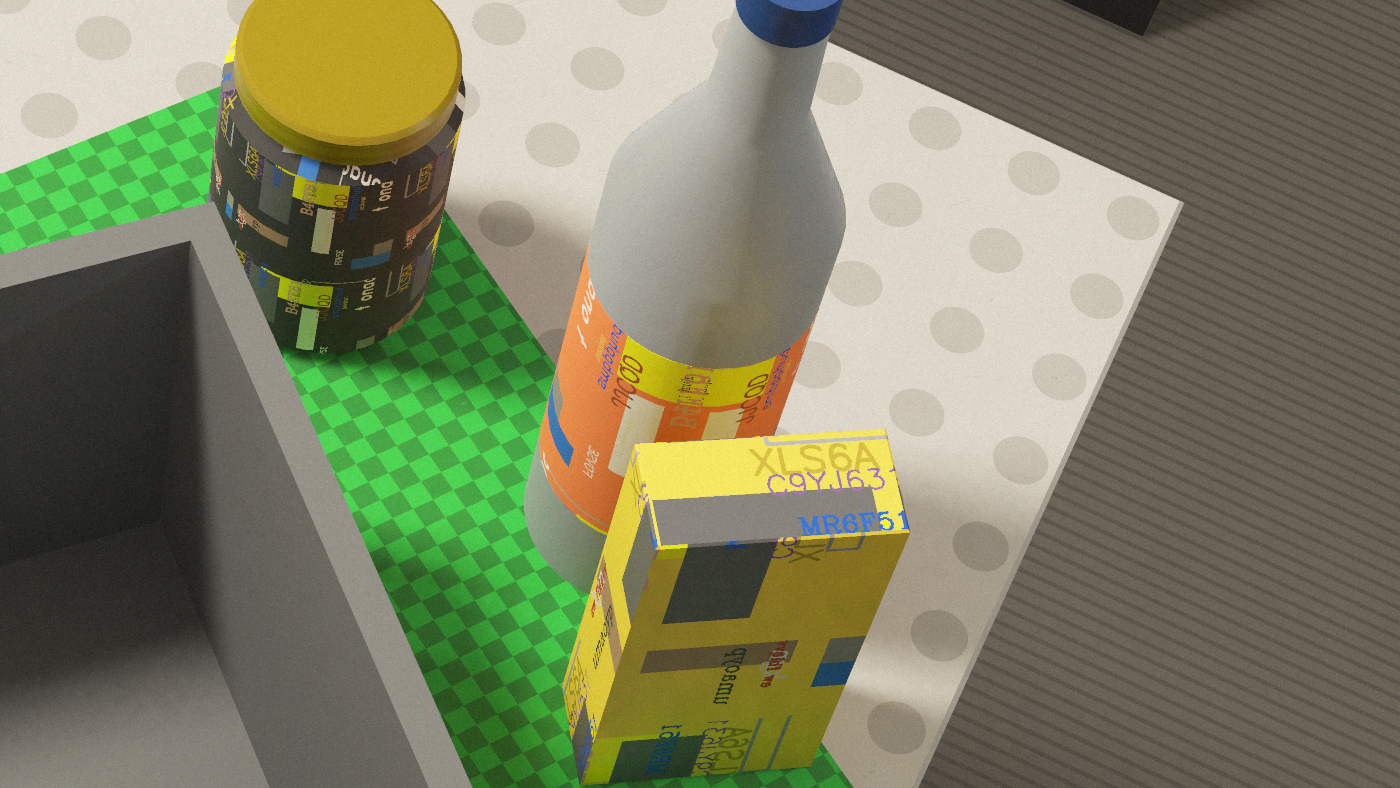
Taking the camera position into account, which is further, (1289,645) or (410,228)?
(1289,645)

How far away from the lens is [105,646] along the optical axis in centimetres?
128.7

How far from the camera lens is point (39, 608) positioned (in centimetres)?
129.0

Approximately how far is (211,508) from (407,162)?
0.134m

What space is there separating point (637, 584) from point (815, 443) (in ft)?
0.229

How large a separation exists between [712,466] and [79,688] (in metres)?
0.241

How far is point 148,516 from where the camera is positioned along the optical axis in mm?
1310

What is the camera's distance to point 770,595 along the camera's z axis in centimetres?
120.1

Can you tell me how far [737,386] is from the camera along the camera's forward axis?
122.2 centimetres

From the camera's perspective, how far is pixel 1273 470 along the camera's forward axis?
8.110 ft

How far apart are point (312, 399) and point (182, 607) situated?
9.8 cm

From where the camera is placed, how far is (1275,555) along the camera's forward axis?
243.7 cm

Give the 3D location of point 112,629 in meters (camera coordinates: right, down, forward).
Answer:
(-0.196, 0.078, 1.291)

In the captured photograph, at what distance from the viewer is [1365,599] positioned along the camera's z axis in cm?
243.0

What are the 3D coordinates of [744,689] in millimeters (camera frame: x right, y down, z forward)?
(14, 95, 1253)

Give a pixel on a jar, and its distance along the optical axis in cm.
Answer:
(337,162), 127.2 cm

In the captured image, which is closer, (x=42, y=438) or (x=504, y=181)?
(x=42, y=438)

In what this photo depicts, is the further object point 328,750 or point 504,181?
point 504,181
